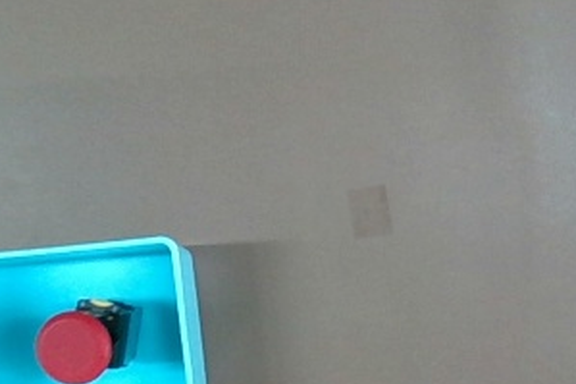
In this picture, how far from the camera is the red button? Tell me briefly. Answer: Looking through the camera, the red button is about 37.9 cm away.
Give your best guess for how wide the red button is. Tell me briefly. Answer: A grasp on the red button requires a jaw opening of about 3.8 cm.
